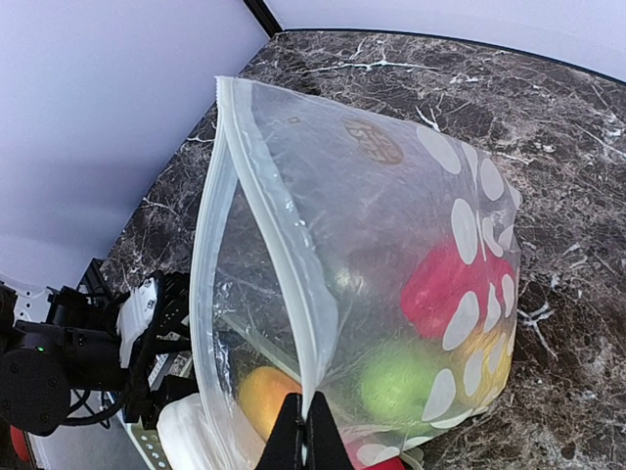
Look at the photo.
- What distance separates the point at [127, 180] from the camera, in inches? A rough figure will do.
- 26 in.
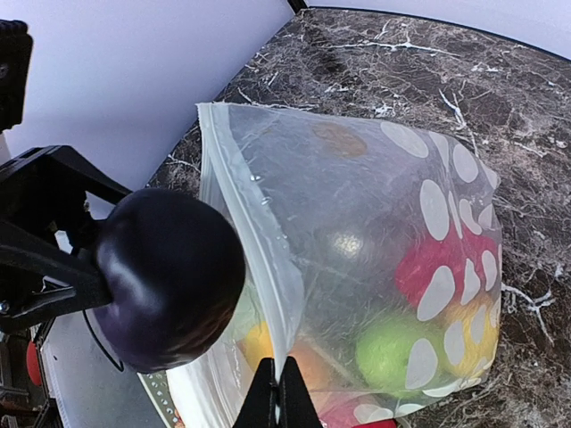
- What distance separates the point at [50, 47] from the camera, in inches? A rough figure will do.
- 17 in.
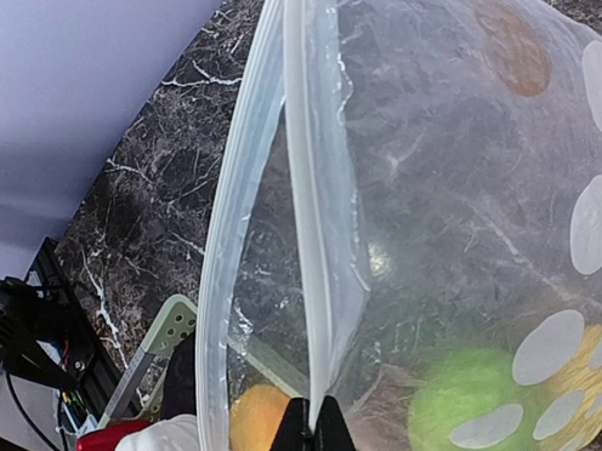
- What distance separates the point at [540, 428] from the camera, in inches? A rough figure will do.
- 6 in.
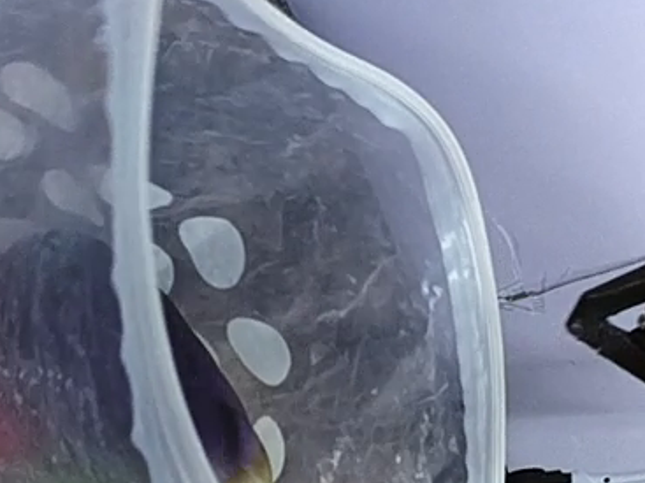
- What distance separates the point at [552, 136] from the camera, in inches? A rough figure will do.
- 26 in.
